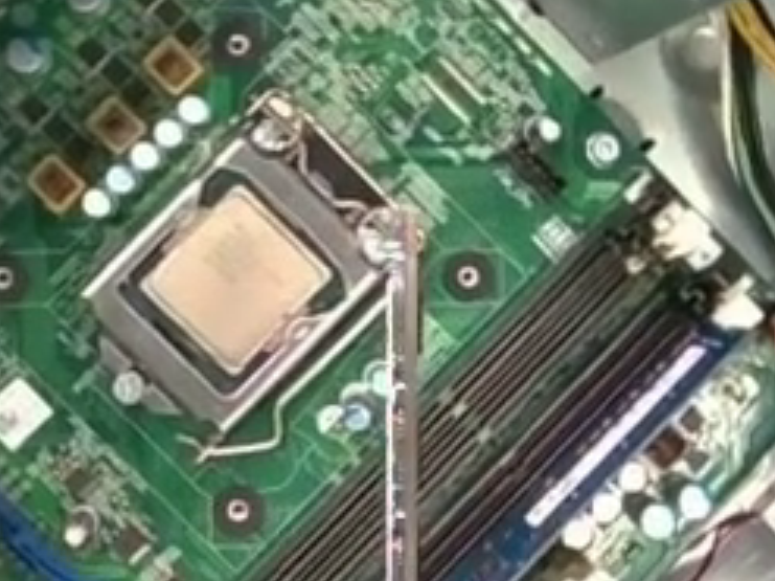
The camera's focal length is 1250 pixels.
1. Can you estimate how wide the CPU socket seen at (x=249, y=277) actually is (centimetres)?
~6.6 cm
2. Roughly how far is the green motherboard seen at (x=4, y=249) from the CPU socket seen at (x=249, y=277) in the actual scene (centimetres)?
~5.6 cm
